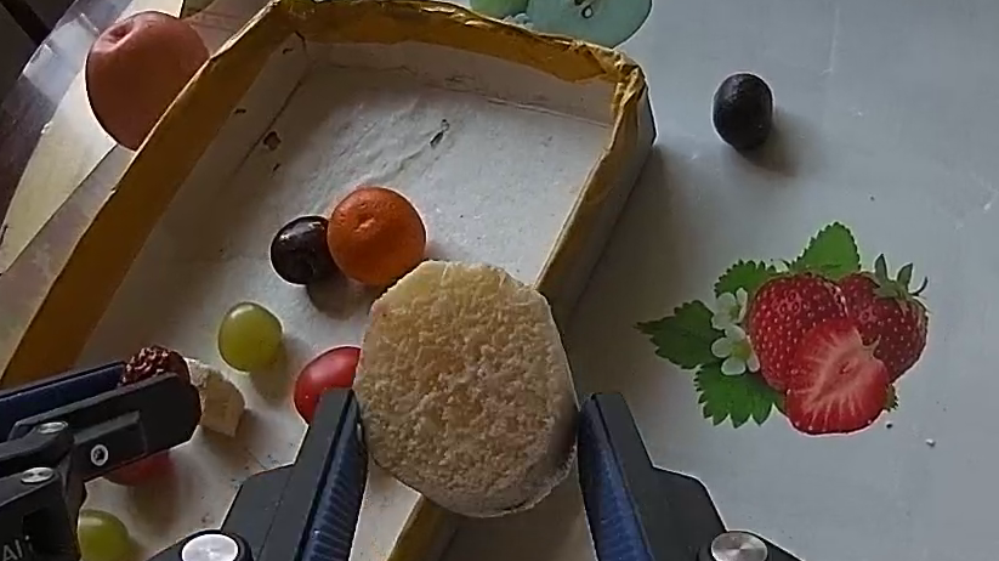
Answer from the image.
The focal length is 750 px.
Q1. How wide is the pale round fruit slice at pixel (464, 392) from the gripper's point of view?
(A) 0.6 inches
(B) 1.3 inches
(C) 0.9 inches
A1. B

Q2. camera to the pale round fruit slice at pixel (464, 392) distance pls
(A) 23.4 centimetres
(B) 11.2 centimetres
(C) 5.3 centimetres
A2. B

